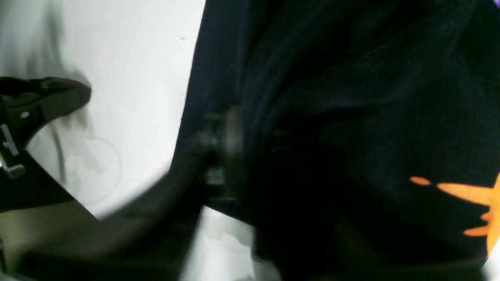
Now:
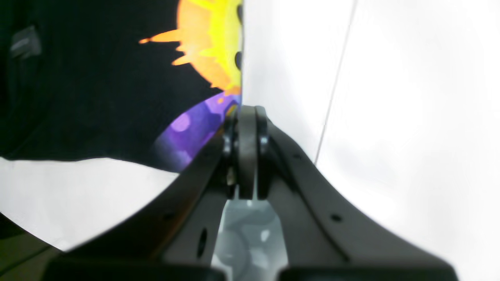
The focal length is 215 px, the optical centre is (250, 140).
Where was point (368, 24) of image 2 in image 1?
out of view
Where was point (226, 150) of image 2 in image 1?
on the gripper
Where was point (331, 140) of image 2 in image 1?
out of view
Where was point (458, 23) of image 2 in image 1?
out of view
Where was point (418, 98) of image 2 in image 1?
out of view
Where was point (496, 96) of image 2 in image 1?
out of view
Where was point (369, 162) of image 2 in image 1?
out of view
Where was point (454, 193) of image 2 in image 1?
out of view
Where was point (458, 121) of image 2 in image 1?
out of view
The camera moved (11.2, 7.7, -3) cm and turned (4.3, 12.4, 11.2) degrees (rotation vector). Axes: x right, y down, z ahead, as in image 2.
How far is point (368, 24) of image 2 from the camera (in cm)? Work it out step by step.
Same point in image 1: out of view, so can't triangulate
Estimated depth: about 16.7 cm
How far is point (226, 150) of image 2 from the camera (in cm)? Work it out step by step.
Same point in image 1: it moves with the camera, so can't triangulate
Estimated depth: about 9.2 cm
